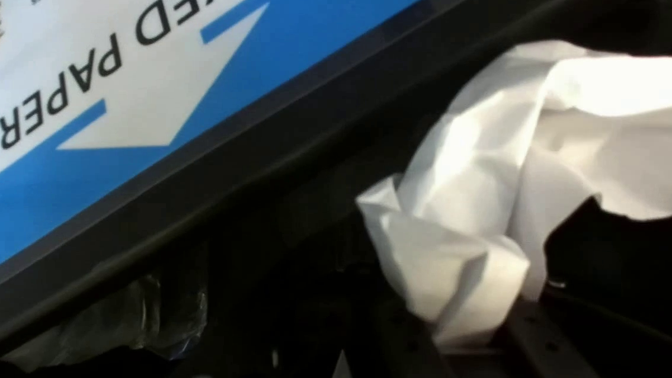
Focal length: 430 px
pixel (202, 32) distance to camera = 6.1 inches
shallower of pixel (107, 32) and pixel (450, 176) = pixel (450, 176)
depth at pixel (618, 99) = 4.3 inches
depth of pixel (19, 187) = 6.8 inches
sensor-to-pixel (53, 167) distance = 6.5 inches
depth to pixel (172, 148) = 5.7 inches
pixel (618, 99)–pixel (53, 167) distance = 7.4 inches
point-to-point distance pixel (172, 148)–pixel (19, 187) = 3.0 inches
